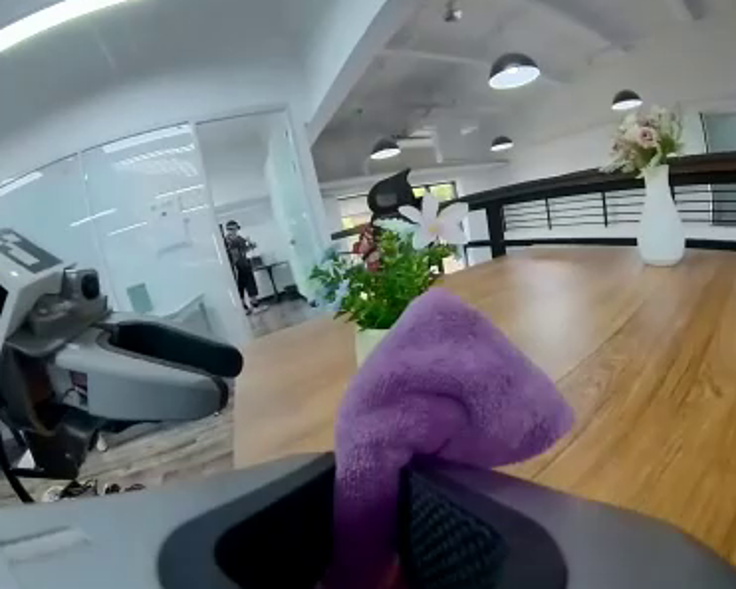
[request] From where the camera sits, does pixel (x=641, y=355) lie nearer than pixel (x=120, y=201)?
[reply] Yes.
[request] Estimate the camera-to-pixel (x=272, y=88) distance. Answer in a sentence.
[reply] The depth of pixel (x=272, y=88) is 2.69 m.
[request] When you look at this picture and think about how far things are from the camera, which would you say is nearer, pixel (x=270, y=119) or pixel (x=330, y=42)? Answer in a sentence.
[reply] From the camera's viewpoint, the closer of pixel (x=270, y=119) and pixel (x=330, y=42) is pixel (x=330, y=42).
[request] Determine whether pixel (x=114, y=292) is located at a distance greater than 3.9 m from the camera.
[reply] No.
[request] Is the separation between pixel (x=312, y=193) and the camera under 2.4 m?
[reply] No.
